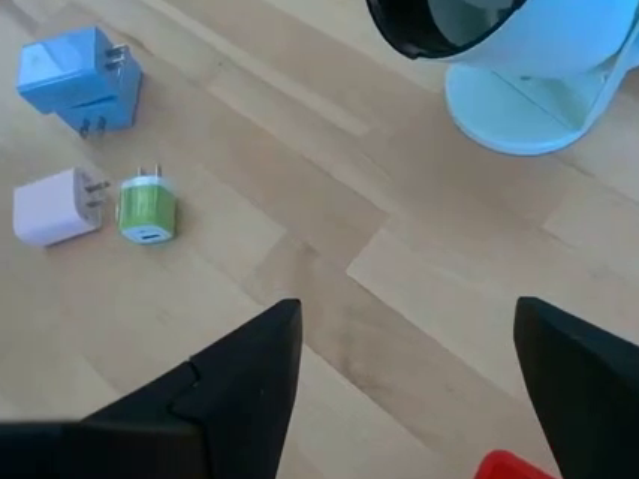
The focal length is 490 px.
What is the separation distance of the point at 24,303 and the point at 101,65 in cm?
16.6

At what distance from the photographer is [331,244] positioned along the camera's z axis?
0.308m

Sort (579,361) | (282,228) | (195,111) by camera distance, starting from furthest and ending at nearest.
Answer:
(195,111), (282,228), (579,361)

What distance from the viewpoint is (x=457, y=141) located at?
0.317 m

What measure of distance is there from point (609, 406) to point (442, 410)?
0.657ft

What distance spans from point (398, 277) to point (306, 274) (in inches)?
2.26

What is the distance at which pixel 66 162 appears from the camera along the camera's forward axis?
1.250 feet

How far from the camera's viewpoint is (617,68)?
23.4 cm

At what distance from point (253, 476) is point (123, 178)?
325 mm

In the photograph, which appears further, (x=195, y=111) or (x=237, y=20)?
(x=237, y=20)

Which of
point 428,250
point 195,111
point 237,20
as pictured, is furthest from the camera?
point 237,20

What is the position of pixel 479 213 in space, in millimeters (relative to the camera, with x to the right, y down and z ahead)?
(100, -16, 294)

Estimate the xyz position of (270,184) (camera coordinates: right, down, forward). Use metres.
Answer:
(-0.032, -0.037, 0.335)

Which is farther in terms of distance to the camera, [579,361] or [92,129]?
[92,129]

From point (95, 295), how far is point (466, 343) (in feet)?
0.776

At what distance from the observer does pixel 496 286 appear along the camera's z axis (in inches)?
10.79

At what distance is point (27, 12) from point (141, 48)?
0.438 ft

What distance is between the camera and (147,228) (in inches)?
12.43

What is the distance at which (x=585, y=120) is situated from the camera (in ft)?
0.919

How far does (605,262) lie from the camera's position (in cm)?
26.5

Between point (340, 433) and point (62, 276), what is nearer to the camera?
point (340, 433)

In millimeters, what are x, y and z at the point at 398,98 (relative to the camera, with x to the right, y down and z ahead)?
(57, -100, 341)

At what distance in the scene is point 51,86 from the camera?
340mm
